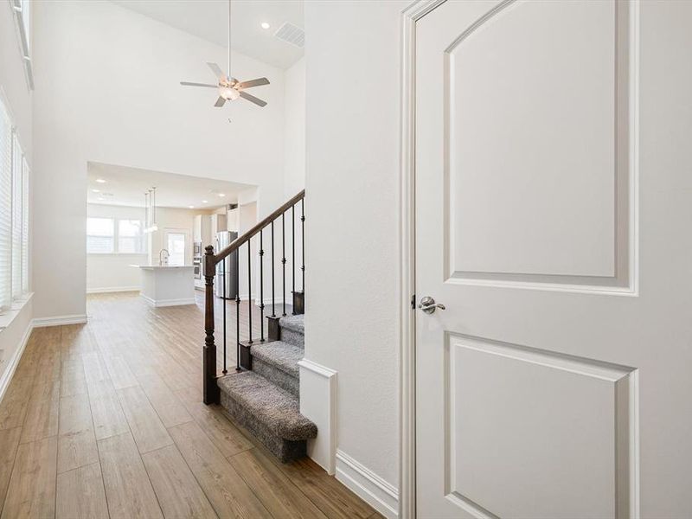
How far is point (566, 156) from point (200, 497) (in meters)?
1.91

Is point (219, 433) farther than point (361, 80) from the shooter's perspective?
Yes

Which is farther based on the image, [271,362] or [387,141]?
[271,362]

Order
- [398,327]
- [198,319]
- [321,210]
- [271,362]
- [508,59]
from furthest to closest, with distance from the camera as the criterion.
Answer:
[198,319] → [271,362] → [321,210] → [398,327] → [508,59]

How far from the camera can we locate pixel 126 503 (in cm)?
148

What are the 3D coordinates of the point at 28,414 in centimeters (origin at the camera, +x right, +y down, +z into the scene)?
(-209, 103, 227)

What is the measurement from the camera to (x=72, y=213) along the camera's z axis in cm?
525

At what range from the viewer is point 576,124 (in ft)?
3.10

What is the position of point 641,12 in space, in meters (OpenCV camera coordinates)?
(0.70, -0.59, 0.84)

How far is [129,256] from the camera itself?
10.4 meters

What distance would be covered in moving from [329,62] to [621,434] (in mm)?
1808

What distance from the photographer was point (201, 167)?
6.34 metres

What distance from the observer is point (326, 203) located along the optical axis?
1.75 metres

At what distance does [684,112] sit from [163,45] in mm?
7407

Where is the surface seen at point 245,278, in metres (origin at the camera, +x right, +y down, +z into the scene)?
(-2.37, 0.46, 8.14)

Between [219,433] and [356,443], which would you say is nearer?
[356,443]

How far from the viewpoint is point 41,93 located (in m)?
4.96

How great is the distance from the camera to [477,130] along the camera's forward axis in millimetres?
1152

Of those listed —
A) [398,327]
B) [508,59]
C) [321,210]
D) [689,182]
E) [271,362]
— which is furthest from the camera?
[271,362]

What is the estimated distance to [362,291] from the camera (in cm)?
156

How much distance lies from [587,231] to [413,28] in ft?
3.19

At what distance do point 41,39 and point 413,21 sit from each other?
6.37 metres

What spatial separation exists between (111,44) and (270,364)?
20.3 ft
